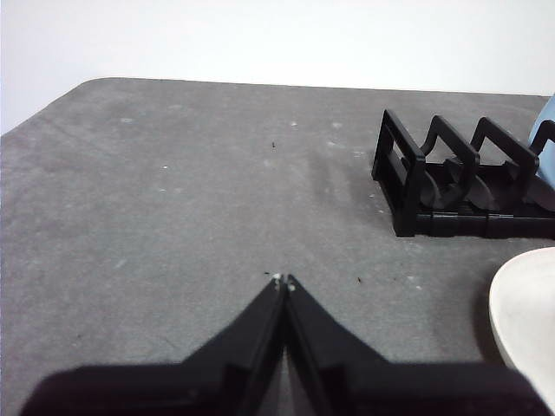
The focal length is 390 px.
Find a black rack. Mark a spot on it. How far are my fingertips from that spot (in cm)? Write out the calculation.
Where the fingertips would meet: pixel (283, 288), depth ≈ 13.3 cm
Black rack: pixel (455, 197), depth ≈ 35.3 cm
Ahead = object depth − fingertip depth = 35.3 − 13.3 = 22.0 cm
Right of the fingertips ≈ 15.3 cm
Down from the fingertips ≈ -3.7 cm
Straight-line distance = √(ahead² + right² + down²) = √(22.0² + 15.3² + (-3.7)²) = 27.1 cm
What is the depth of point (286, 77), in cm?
74.4
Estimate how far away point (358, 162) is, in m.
0.48
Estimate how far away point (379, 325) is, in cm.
27.1
